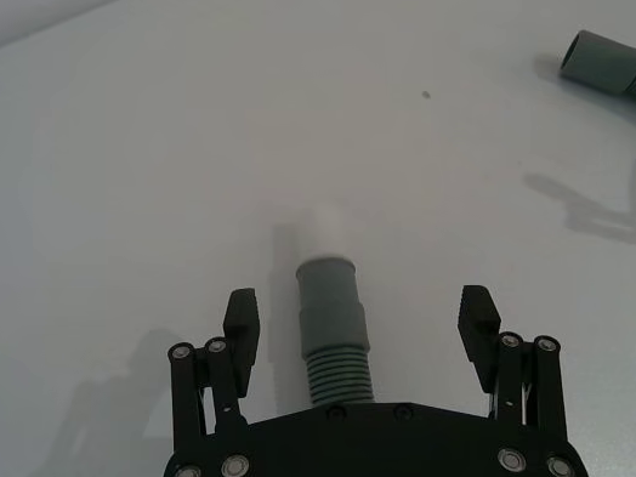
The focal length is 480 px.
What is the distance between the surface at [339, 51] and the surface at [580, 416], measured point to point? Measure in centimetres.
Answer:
Around 25.6 cm.
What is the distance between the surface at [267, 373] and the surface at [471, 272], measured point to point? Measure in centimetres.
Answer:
Around 11.5 cm.
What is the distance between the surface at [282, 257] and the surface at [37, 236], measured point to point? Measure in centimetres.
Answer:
Around 12.4 cm.
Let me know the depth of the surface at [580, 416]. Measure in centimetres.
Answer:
That's 21.2 cm.
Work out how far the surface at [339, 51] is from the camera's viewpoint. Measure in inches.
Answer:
Roughly 12.5 in.
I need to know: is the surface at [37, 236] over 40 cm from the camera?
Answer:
No
